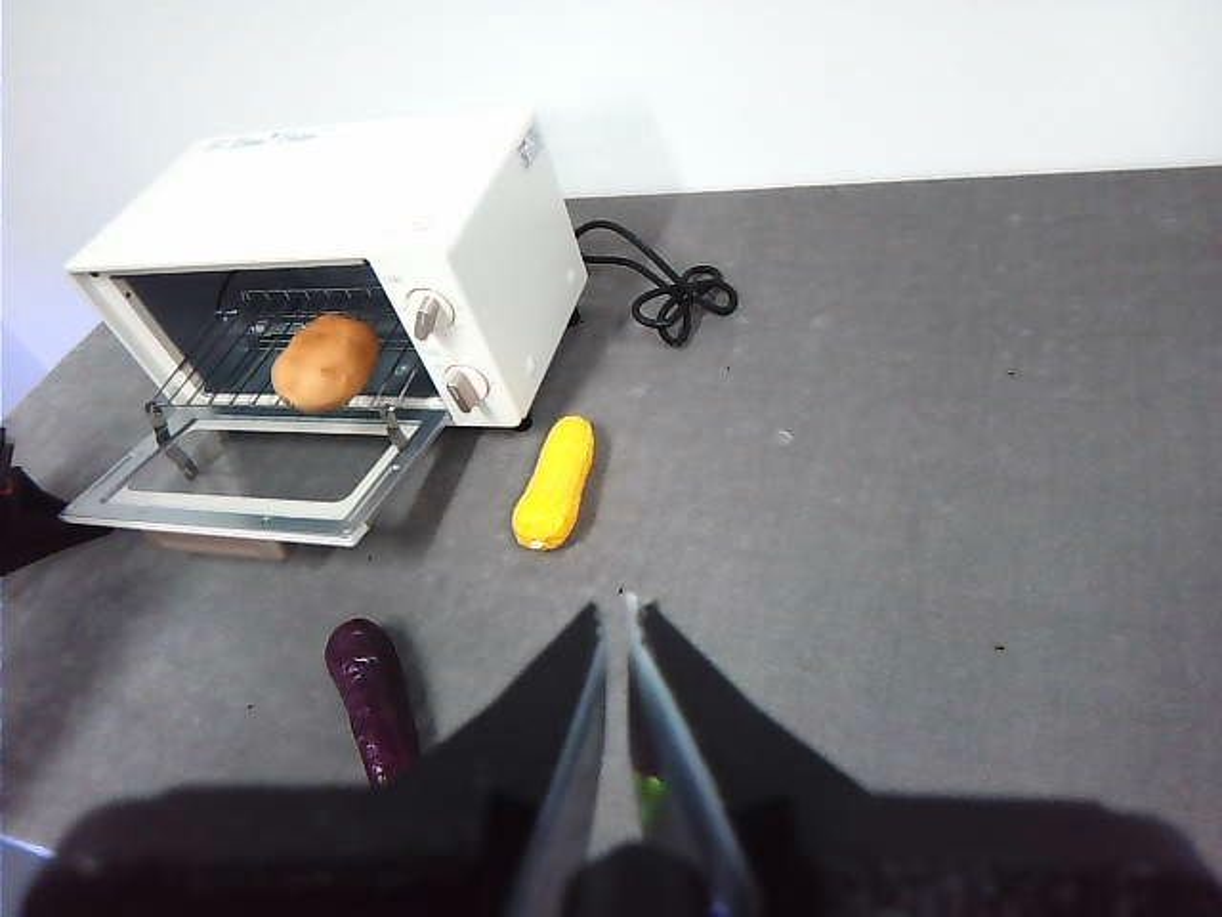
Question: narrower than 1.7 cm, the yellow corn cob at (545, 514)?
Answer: No.

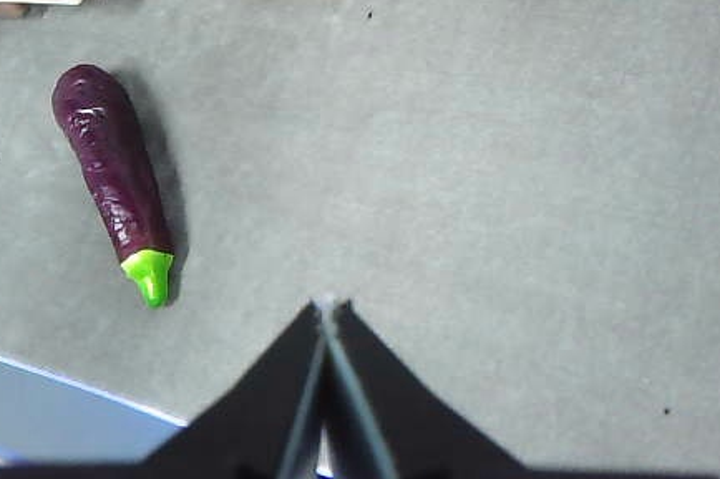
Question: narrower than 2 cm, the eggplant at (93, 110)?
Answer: No.

